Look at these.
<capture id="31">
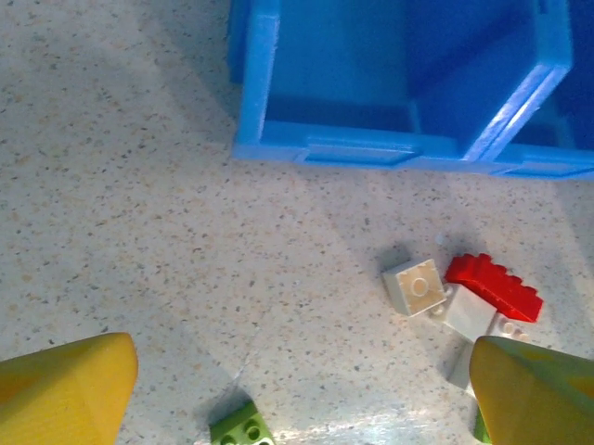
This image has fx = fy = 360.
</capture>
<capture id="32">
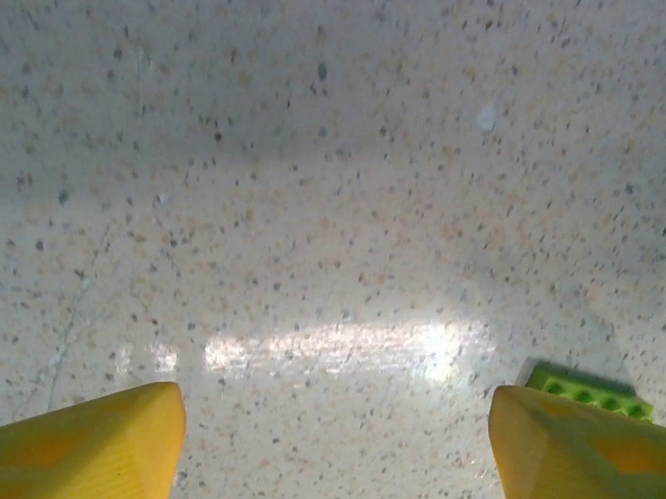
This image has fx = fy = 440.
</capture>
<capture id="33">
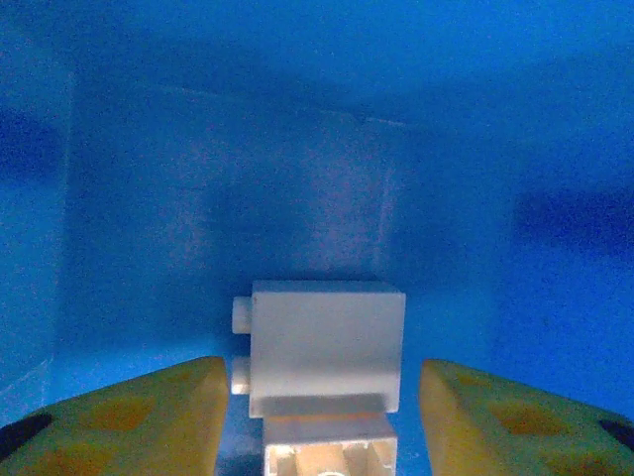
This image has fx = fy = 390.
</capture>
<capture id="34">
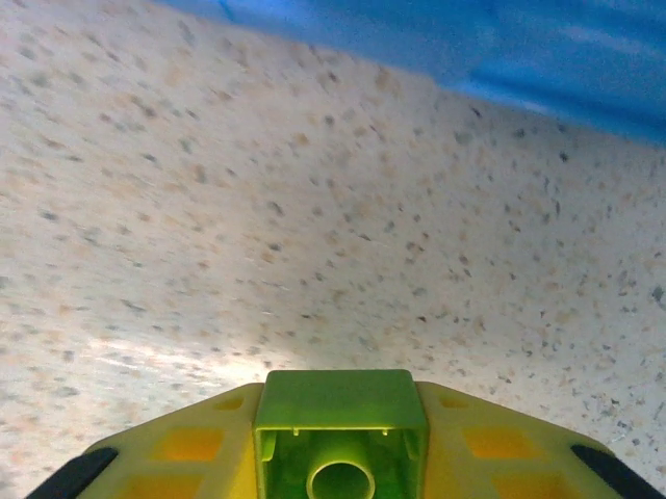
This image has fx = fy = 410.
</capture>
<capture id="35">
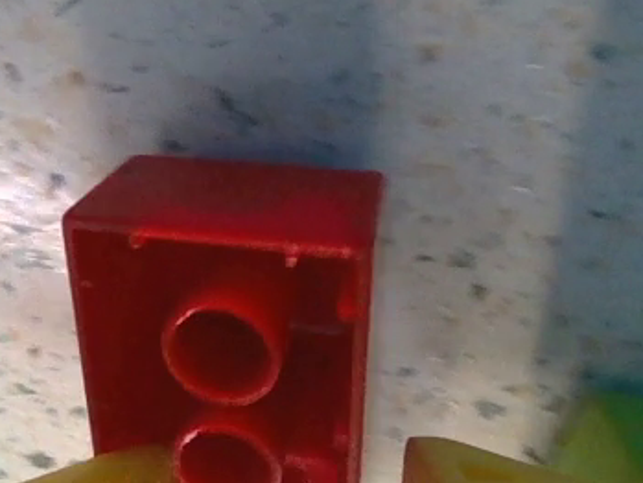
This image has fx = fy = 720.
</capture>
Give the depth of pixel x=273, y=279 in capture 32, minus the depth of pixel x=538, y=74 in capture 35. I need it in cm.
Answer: 7.4 centimetres.
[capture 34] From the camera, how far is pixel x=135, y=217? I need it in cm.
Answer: Approximately 11.2 centimetres.
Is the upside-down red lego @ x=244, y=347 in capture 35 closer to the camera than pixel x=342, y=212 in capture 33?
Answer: Yes.
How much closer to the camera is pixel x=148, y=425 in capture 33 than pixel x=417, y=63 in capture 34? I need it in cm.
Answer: 2.0 centimetres.
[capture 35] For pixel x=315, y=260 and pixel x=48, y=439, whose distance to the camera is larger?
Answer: Pixel x=48, y=439.
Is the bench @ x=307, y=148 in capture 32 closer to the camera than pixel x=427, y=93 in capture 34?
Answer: No.
